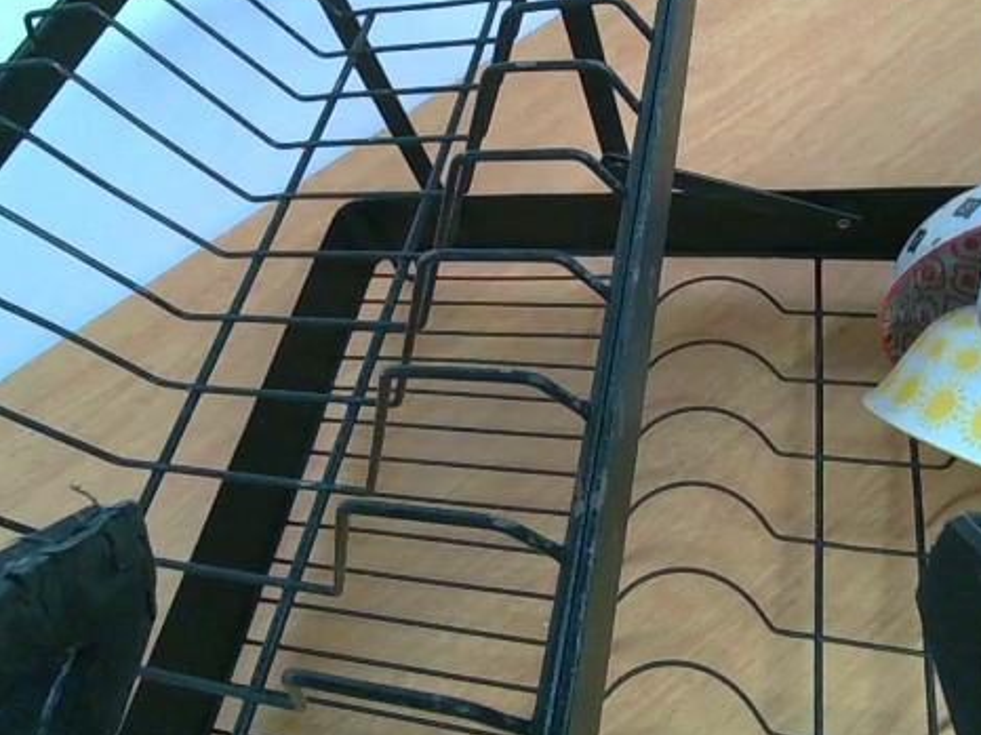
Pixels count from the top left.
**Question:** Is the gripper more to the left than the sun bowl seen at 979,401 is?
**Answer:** yes

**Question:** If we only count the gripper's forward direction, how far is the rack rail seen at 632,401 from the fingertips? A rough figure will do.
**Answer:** About 2 in, forward only.

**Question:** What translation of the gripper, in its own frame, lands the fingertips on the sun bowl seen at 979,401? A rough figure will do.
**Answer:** It's 5 in to the right, 3 in down and 6 in forward in the gripper's frame.

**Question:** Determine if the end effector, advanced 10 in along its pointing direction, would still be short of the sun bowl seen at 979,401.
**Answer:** no

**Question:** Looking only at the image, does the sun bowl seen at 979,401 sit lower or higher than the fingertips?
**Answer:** In the image, the sun bowl seen at 979,401 appears higher than the fingertips.

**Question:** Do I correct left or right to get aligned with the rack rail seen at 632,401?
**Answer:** Right, that's it.

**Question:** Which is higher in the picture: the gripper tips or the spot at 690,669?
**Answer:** The gripper tips are higher in the picture.

